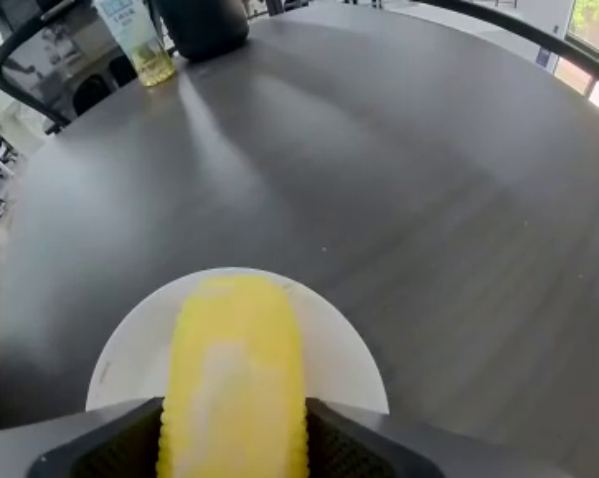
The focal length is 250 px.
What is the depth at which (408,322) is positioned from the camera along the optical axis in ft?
0.386

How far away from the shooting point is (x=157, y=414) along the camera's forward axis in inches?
2.32

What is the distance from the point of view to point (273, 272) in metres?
0.139

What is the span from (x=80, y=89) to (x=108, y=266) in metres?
0.789

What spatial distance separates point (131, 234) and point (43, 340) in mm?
116

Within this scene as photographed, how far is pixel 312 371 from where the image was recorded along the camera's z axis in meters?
0.107

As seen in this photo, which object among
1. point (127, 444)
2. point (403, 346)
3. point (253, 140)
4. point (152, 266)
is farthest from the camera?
point (253, 140)

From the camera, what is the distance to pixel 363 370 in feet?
0.332

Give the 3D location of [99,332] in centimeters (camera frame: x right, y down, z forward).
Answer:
(-13.1, 5.9, 12.4)

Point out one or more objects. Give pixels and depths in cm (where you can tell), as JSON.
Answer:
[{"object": "corn cob", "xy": [230, 363], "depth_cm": 6.9}, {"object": "dark table", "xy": [466, 164]}, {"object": "clear bottle", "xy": [137, 35]}, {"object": "white plate", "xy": [360, 346], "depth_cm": 10.6}]

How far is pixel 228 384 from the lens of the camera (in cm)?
6.5

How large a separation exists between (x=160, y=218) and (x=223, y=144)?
0.294 feet

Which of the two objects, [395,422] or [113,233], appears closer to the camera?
[395,422]

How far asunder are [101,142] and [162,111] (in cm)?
9.9

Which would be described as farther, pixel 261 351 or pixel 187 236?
pixel 187 236

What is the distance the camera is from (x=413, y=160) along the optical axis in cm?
18.0

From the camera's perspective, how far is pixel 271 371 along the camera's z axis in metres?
0.073

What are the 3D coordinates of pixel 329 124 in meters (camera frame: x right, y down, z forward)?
(0.027, -0.097, 0.214)
